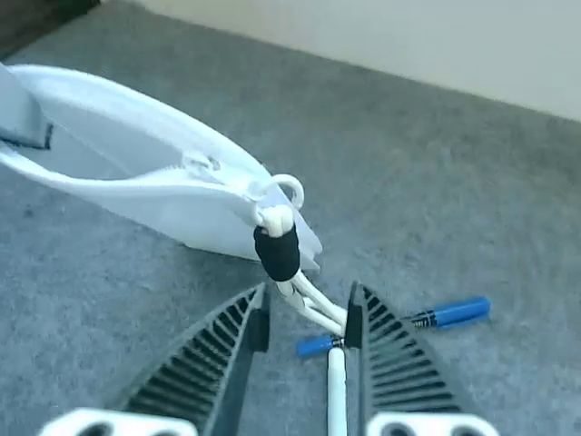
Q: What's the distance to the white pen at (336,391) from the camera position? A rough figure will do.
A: 27 cm
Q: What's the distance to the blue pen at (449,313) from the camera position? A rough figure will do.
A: 29 cm
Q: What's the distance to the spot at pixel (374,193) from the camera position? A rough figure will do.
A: 38 cm
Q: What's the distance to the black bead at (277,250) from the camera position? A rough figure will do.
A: 18 cm
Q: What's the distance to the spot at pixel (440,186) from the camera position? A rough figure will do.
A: 38 cm
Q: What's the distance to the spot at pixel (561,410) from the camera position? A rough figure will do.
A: 26 cm
